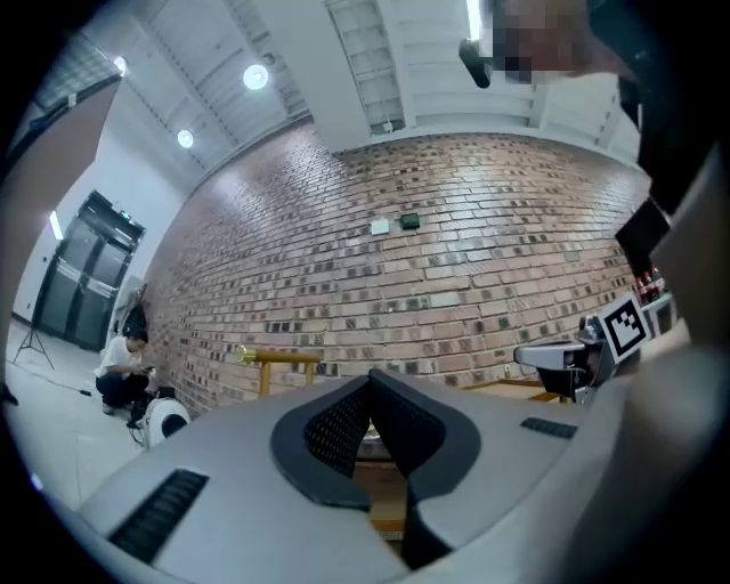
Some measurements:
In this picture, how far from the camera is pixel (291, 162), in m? Roughly 1.534 m
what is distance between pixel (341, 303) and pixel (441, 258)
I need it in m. Roughly 0.474 m
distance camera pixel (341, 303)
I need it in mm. Roughly 736 mm
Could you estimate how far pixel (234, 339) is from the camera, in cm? Roughly 81.6 cm
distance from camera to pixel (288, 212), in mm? Roughly 1120 mm
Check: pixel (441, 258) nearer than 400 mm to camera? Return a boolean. False
